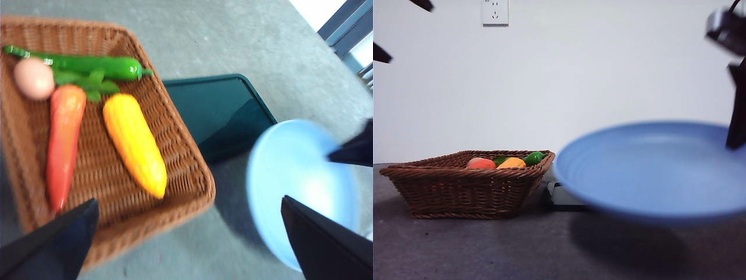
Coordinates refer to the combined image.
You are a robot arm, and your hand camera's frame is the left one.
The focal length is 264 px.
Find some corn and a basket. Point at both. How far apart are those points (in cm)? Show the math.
Corn: at (135, 143), depth ~ 31.4 cm
Basket: at (186, 169), depth ~ 33.9 cm
Gap across the image ~ 6.9 cm
Depth gap = 33.9 - 31.4 = 2.5 cm
Distance = sqrt(gap across the image**2 + depth gap**2) = sqrt(6.9**2 + 2.5**2) = 7.3 cm
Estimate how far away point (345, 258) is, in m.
0.079
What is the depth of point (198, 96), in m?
0.485
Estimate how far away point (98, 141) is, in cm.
34.0
